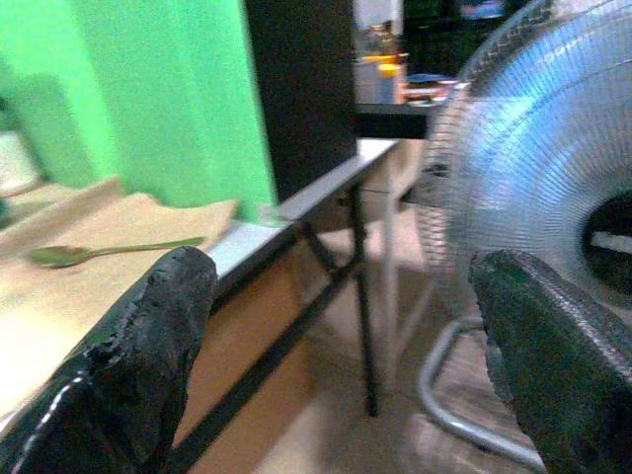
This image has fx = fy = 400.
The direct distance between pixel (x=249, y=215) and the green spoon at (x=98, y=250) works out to 16 centimetres.
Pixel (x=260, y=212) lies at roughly 43 centimetres from the camera.
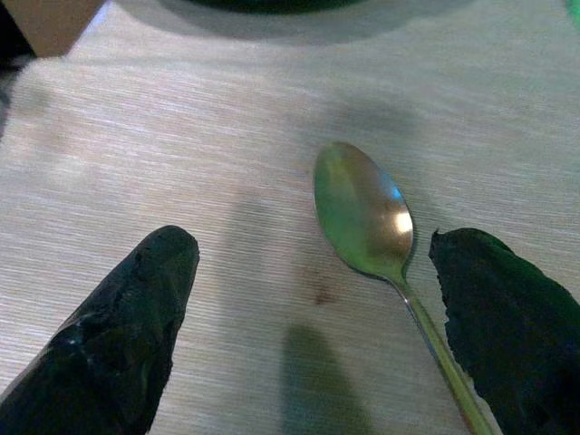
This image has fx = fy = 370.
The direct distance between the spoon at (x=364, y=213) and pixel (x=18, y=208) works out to 14 centimetres.
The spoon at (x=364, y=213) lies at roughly 14 centimetres from the camera.
